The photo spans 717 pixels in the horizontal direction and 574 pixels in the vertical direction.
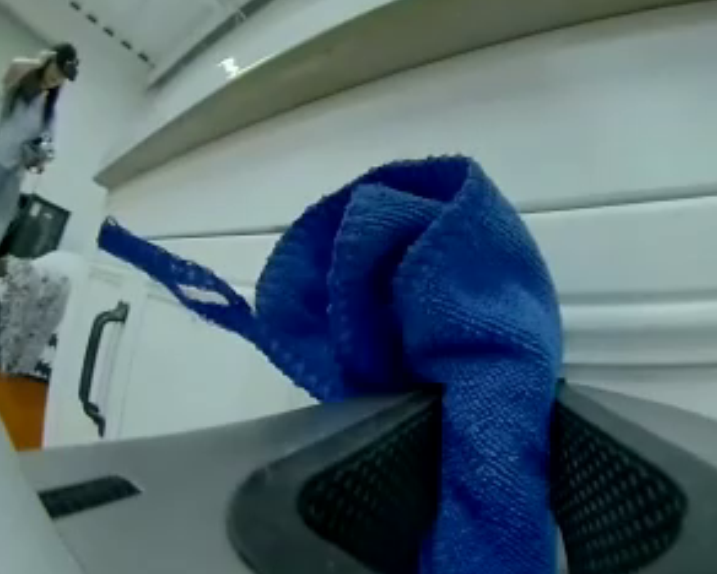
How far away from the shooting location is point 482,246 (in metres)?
0.091

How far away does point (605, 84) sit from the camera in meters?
0.104

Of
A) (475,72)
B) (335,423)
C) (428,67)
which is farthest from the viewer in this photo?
(428,67)

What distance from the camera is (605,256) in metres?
0.094

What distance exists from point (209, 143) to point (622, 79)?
0.354 metres

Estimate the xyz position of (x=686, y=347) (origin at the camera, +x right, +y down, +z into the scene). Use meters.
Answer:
(0.085, 0.022, 0.076)

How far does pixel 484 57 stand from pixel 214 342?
8.94 inches

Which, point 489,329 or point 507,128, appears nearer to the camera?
point 489,329

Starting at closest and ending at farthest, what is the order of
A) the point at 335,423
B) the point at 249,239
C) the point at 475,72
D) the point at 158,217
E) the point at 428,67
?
the point at 335,423, the point at 475,72, the point at 428,67, the point at 249,239, the point at 158,217

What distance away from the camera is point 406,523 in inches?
3.67

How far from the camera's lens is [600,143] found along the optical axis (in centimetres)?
10.2

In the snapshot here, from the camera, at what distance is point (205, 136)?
0.341 meters

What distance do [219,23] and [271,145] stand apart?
343.3cm

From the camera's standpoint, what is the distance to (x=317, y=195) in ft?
0.667

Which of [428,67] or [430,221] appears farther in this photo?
[428,67]

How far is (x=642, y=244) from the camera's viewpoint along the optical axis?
87 millimetres

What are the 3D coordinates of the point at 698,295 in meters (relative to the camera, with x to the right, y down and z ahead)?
(0.089, 0.008, 0.073)

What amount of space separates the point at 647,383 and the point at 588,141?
3.36 inches

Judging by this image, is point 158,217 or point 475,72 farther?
point 158,217

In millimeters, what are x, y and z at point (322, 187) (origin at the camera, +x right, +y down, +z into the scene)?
(-21, -52, 202)

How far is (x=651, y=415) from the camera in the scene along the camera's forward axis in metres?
0.068

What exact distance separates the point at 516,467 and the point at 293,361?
0.071 meters
